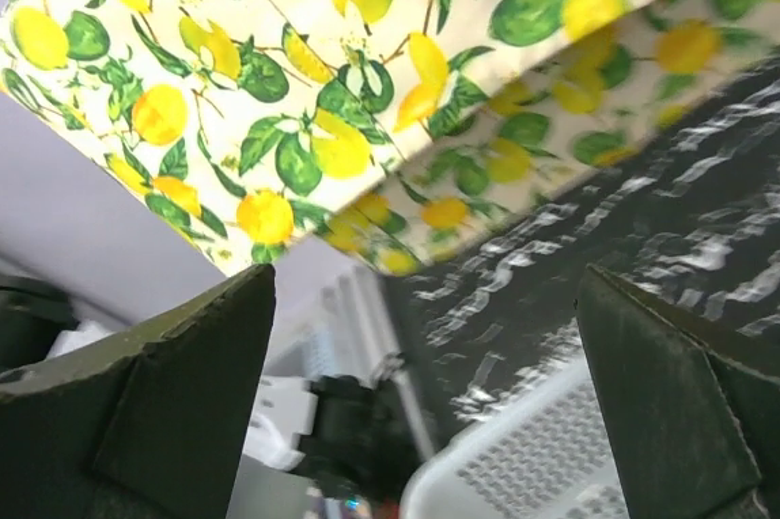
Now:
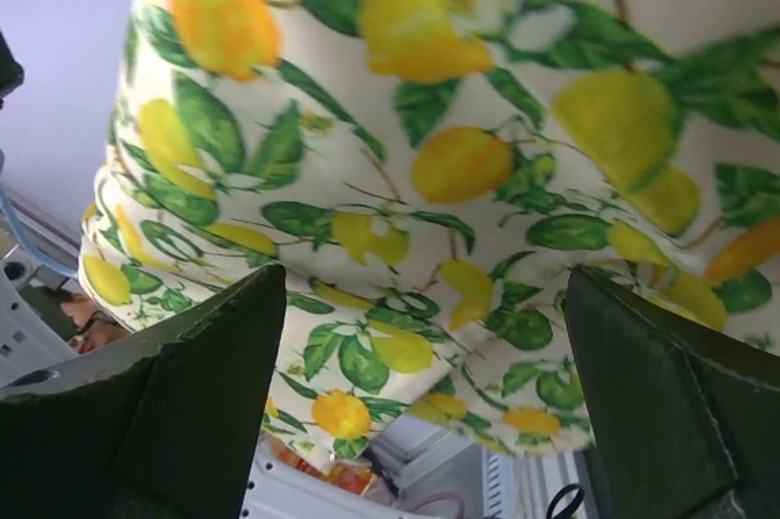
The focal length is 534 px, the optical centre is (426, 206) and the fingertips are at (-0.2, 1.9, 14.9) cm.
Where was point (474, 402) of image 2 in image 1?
[397, 199]
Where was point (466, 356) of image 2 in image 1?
[401, 163]
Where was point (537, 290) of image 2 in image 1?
[484, 96]
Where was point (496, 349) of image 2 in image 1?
[430, 152]
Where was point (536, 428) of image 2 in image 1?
[445, 220]
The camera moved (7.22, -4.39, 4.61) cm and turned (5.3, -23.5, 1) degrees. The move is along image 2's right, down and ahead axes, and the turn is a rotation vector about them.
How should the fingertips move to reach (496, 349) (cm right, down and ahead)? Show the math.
Same point in image 1: (430, 152)
Lens distortion: small
Without the rotation = (430, 152) rotated by (-5.3, 23.5, -1) degrees = (662, 197)
Shift in x = 662 − 496 = 166 px
Pixels from centre = 662 − 426 = 236 px
Depth = (focal length × move right − pixels from centre × move ahead) ÷ shift = (534 × 7.22 − 236 × 4.61) ÷ 166 = (3855.48 − 1087.96) ÷ 166 = 2767.52 ÷ 166 = 16.7 cm
Right of the camera = (x − centre x) × depth ÷ focal length = (496 − 426) × 16.7 ÷ 534 = 2.2 cm
Down from the camera = (y − centre y) × depth ÷ focal length = (349 − 206) × 16.7 ÷ 534 = 4.5 cm
From the fingertips = (right, down, depth) − fingertips = (2.2, 4.5, 16.7) − (-0.2, 1.9, 14.9) = (2.4, 2.6, 1.8) cm
Between the fingers? no
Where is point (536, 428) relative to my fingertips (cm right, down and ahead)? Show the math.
Same point in image 1: (445, 220)
Lens distortion: small
Without the rotation = (445, 220) rotated by (-5.3, 23.5, -1) degrees = (683, 272)
Shift in y = 272 − 428 = -156 px
Pixels from centre = 272 − 206 = 66 px
Depth = (focal length × move down − pixels from centre × move ahead) ÷ shift = (534 × (-4.39) − 66 × 4.61) ÷ (-156) = (-2344.26 − 304.26) ÷ (-156) = -2648.52 ÷ (-156) = 17.0 cm
Right of the camera = (x − centre x) × depth ÷ focal length = (536 − 426) × 17.0 ÷ 534 = 3.5 cm
Down from the camera = (y − centre y) × depth ÷ focal length = (428 − 206) × 17.0 ÷ 534 = 7.1 cm
From the fingertips = (right, down, depth) − fingertips = (3.5, 7.1, 17.0) − (-0.2, 1.9, 14.9) = (3.7, 5.2, 2.1) cm
Between the fingers? no
